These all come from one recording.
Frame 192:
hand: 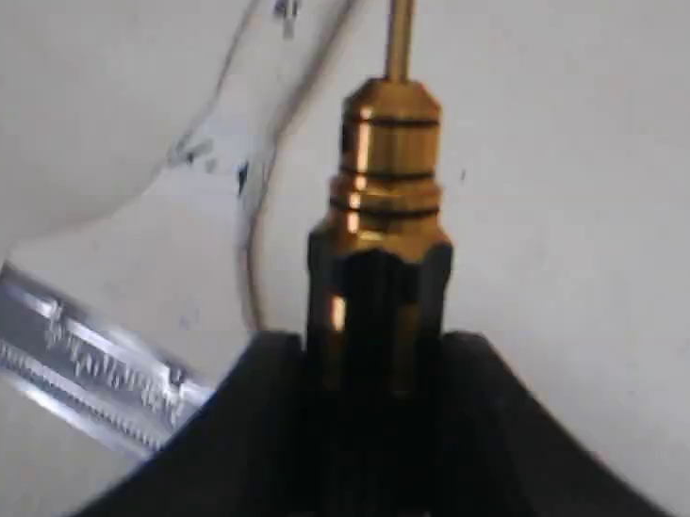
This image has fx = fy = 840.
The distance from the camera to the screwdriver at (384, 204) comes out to 9.8 cm.
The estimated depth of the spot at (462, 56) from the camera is 23.8 cm.
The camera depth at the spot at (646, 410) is 21.7 cm.
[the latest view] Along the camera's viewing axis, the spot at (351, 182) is 9.9 cm out.
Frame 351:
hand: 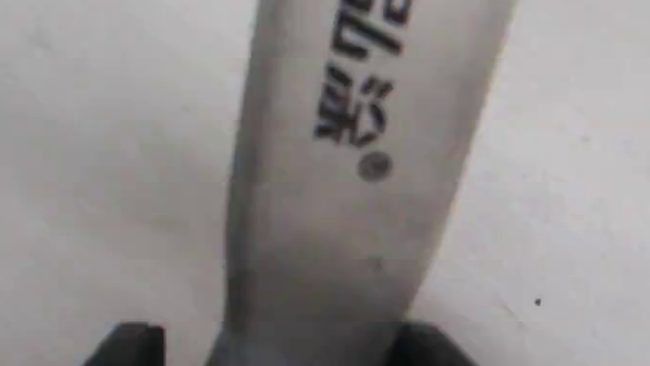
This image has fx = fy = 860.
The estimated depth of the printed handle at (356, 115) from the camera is 9.5 cm.
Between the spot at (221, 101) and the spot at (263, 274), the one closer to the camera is the spot at (263, 274).
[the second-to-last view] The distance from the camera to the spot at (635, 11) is 22.8 cm.
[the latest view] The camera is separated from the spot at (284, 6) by 9.2 cm.
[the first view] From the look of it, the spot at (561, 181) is 22.8 cm from the camera.
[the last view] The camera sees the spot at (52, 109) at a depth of 18.1 cm.
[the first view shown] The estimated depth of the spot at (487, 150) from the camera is 23.4 cm.
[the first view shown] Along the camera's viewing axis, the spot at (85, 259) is 25.3 cm out.
